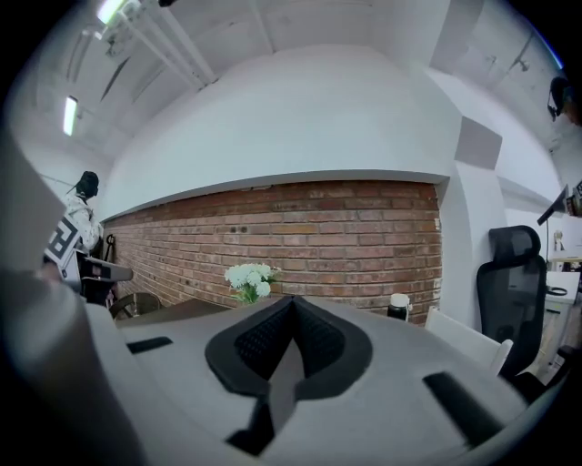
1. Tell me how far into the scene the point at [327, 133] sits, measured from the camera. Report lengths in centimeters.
Depth: 53 cm.
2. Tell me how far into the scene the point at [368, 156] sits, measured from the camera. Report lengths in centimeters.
Depth: 49 cm.
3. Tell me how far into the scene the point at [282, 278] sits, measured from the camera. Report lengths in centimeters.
Depth: 64 cm.
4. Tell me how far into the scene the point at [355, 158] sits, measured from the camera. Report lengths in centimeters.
Depth: 50 cm.
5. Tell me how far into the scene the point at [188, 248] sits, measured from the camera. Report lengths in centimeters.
Depth: 79 cm.
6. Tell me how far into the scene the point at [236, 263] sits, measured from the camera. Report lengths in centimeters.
Depth: 70 cm.
